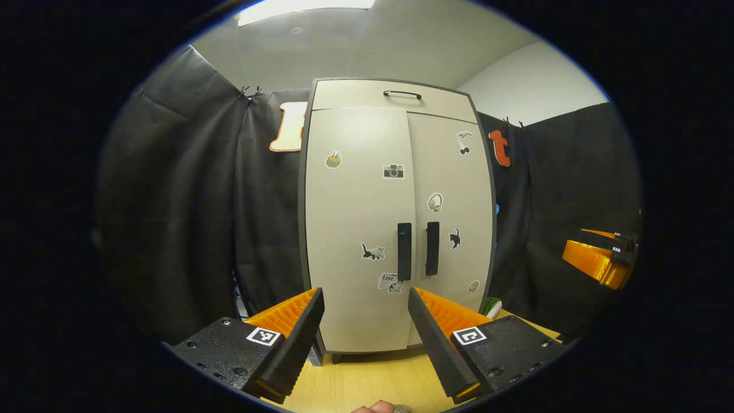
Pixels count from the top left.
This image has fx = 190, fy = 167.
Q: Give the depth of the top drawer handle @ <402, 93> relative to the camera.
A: 43.7 centimetres
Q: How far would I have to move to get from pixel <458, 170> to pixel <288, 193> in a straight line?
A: 63.6 centimetres
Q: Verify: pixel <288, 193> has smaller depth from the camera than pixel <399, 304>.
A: no
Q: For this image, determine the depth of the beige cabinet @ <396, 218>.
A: 39.3 centimetres
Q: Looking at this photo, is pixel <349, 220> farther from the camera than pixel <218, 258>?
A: no
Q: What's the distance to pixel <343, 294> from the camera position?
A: 37.0 centimetres
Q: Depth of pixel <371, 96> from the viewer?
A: 43.2 centimetres
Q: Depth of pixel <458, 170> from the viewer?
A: 41.2 centimetres
